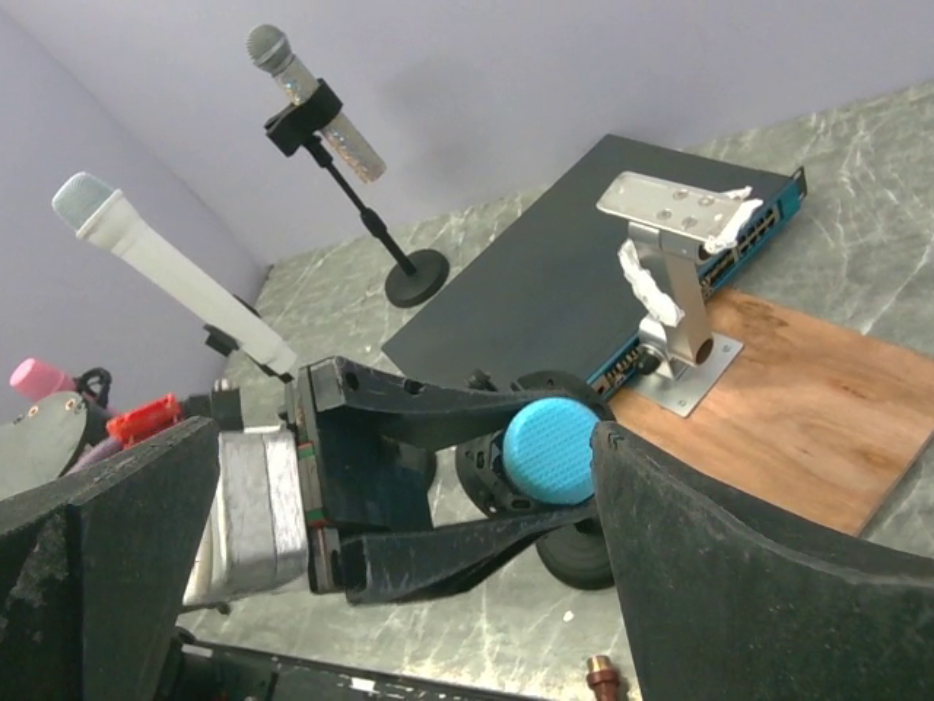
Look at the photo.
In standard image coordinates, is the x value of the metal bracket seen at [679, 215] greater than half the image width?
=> Yes.
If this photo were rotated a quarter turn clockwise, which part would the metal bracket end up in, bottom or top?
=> Bottom.
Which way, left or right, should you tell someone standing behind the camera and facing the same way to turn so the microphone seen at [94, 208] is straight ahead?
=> Left.
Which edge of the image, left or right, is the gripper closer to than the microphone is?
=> Right.
